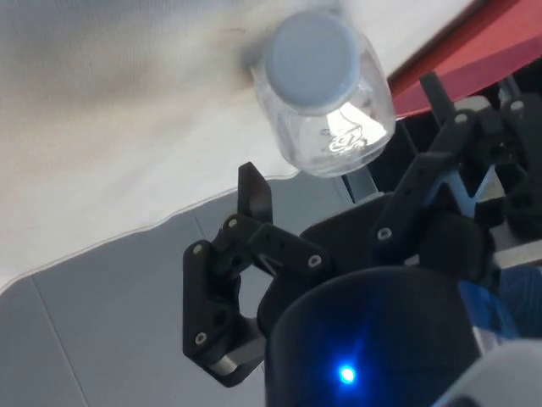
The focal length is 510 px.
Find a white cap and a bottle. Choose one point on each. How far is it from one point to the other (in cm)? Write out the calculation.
White cap: at (313, 52), depth ~ 17.3 cm
Bottle: at (324, 97), depth ~ 17.5 cm
Offset across the image ~ 1.5 cm
Depth offset = 17.5 - 17.3 = 0.2 cm
Total distance = sqrt(offset across the image**2 + depth offset**2) = sqrt(1.5**2 + 0.2**2) = 1.5 cm
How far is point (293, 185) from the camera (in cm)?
122.1
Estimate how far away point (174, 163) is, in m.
0.387
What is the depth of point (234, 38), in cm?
21.1
